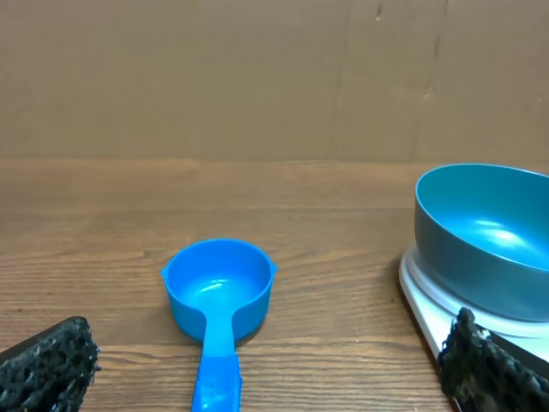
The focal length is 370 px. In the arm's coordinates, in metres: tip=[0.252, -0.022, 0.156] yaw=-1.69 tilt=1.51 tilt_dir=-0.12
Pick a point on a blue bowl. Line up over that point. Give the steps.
Blue bowl: pixel (528, 242)
Going straight down, the gripper lands: below the image
Gap right in the image ≈ 0.251 m
Gap up in the image ≈ 0.228 m
Image right, in the arm's axes = (cos(yaw), sin(yaw)) = (cos(-1.69), sin(-1.69)) = (-0.119, -0.993)
Image up, in the arm's axes = (-sin(yaw), cos(yaw)) = (0.993, -0.119)
Move = gap right × image right + gap up × image up = 0.251 × (-0.119, -0.993) + 0.228 × (0.993, -0.119) = (0.197, -0.276) m
New position = tip + move = (0.252, -0.022) + (0.197, -0.276) = (0.449, -0.298) m
Length of the move = √(0.197² + (-0.276)²) = 0.339 m
Lined up already (within 0.02 m)? 0.339 ≥ 0.02, so no
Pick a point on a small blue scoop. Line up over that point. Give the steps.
Small blue scoop: pixel (219, 274)
Going straight down, the gripper lands: below the image
Gap right in the image ≈ -0.045 m
Gap up in the image ≈ 0.203 m
Image right, in the arm's axes = (cos(yaw), sin(yaw)) = (cos(-1.69), sin(-1.69)) = (-0.119, -0.993)
Image up, in the arm's axes = (-sin(yaw), cos(yaw)) = (0.993, -0.119)
Move = gap right × image right + gap up × image up = -0.045 × (-0.119, -0.993) + 0.203 × (0.993, -0.119) = (0.207, 0.021) m
New position = tip + move = (0.252, -0.022) + (0.207, 0.021) = (0.459, -0.001) m
Length of the move = √(0.207² + 0.021²) = 0.208 m
Lined up already (within 0.02 m)? 0.208 ≥ 0.02, so no
